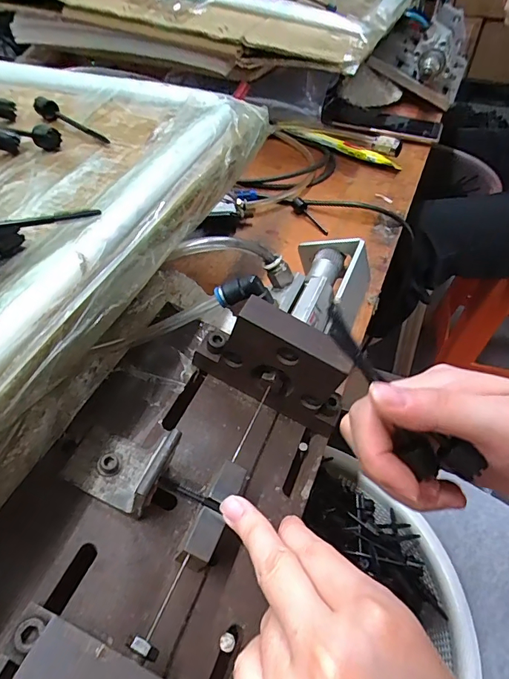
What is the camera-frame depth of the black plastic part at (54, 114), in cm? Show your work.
Opposite edges: (37, 96), (106, 144)
Physical size across the view ≈ 6.5 cm
Size in the image = √((106 − 37)² + (144 − 96)²) = 84 px
Focal length ≈ 430 px
Distance from the camera = focal length × physical size ÷ size in the image = 430 × 6.5 ÷ 84 = 33.3 cm
